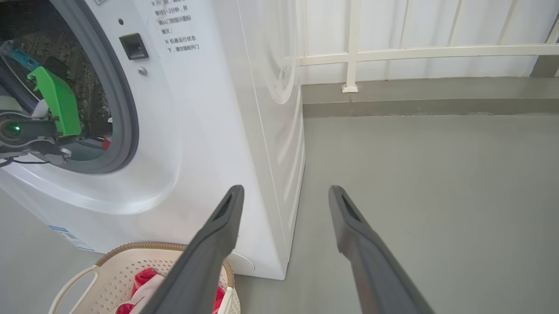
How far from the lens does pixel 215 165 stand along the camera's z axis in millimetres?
237

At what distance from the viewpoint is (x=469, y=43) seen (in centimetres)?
83.0

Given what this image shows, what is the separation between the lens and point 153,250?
387 mm

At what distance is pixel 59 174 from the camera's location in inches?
14.05

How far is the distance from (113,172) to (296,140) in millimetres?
336

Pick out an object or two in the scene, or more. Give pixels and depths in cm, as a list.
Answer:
- washing machine (209, 131): 20.8 cm
- basket (113, 261): 39.8 cm
- white railing (393, 52): 83.2 cm

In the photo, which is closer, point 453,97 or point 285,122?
point 285,122

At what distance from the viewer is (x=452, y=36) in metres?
0.792

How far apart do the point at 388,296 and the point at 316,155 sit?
70.3 centimetres

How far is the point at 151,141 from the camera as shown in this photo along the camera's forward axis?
26.3 centimetres

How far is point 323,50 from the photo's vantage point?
3.031ft

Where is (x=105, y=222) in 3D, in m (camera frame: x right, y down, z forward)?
(-0.317, 0.126, 0.393)

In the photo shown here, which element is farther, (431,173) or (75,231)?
(431,173)

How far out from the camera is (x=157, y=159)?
0.281m

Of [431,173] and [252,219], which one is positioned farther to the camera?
[431,173]

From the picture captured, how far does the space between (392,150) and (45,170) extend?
879 millimetres

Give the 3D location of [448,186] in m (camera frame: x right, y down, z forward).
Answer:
(0.472, 0.087, 0.566)

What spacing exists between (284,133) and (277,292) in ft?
1.039
